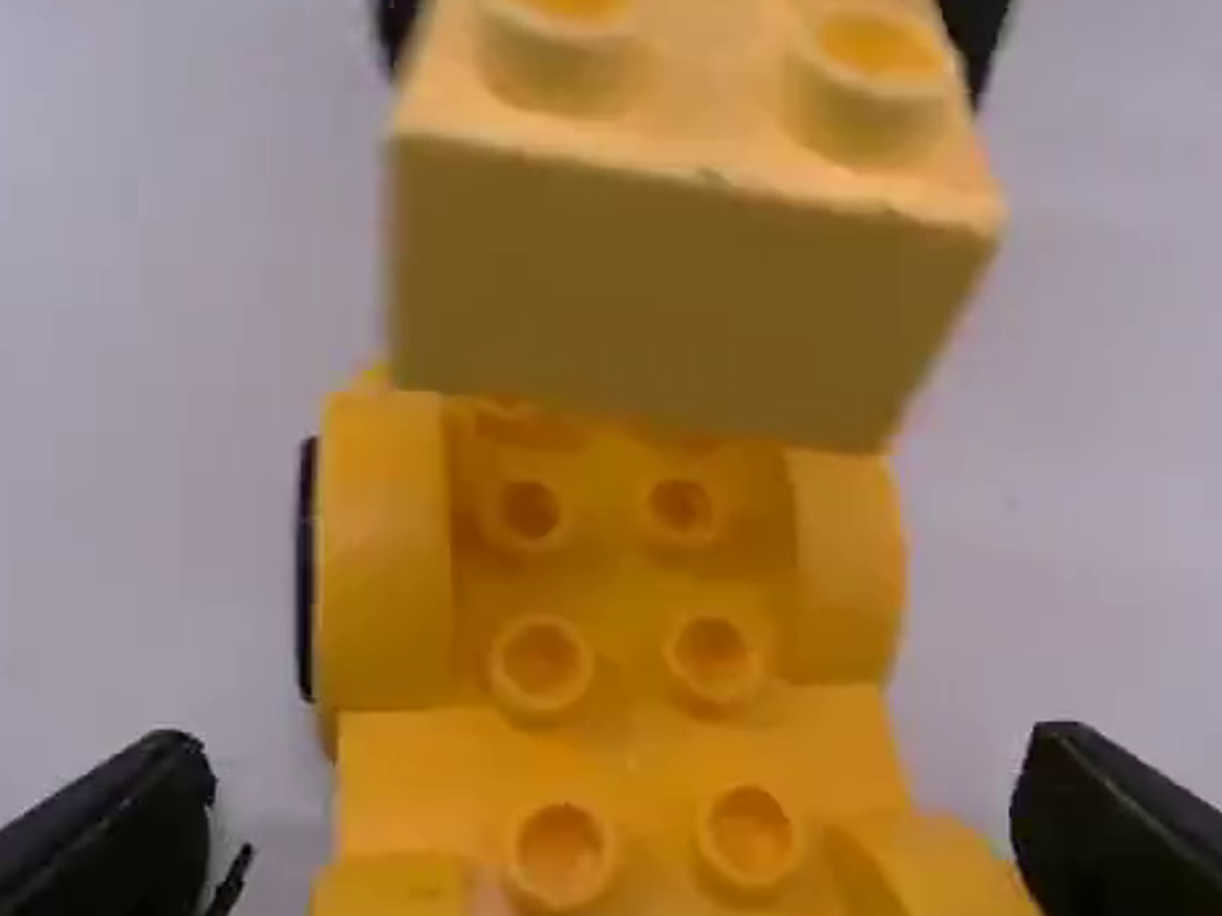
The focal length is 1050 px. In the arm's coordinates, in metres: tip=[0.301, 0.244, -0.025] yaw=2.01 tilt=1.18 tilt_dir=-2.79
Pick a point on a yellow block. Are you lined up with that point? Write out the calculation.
Yellow block: pixel (693, 193)
Spot straight below the gripper: (617, 786)
Offset right in the picture ≈ -0.008 m (measured parallel to the ground, though from here the point appears right of the landing spot)
Offset up in the picture ≈ 0.007 m
Picture right, in the arm's axes = (cos(yaw), sin(yaw)) = (cos(2.01), sin(2.01)) = (-0.425, 0.905)
Picture up, in the arm's axes = (-sin(yaw), cos(yaw)) = (-0.905, -0.425)
Move = offset right * picture right + offset up * picture up = -0.008 * (-0.425, 0.905) + 0.007 * (-0.905, -0.425) = (-0.003, -0.010) m
New position = tip + move = (0.301, 0.244) + (-0.003, -0.010) = (0.298, 0.234) m
Distance to move = sqrt((-0.003)^2 + (-0.010)^2) = 0.010 m
Lined up (within 0.02 m)? 0.010 < 0.02, so yes
